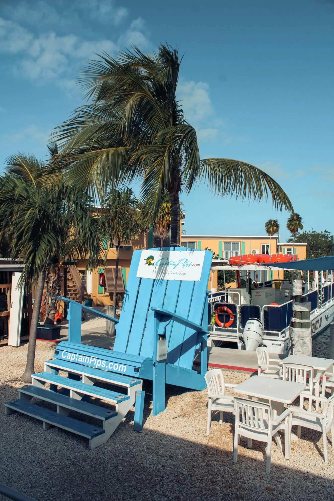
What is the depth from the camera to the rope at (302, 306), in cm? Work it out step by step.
Edges: (292, 306), (311, 307)
True size across the line of sight ≈ 37.3 cm
Size in pixels = √((311 − 292)² + (307 − 306)²) = 19 px
Focal length ≈ 390 px
Depth = focal length × true size / size in pixels = 390 × 37.3 / 19 = 765.6 cm
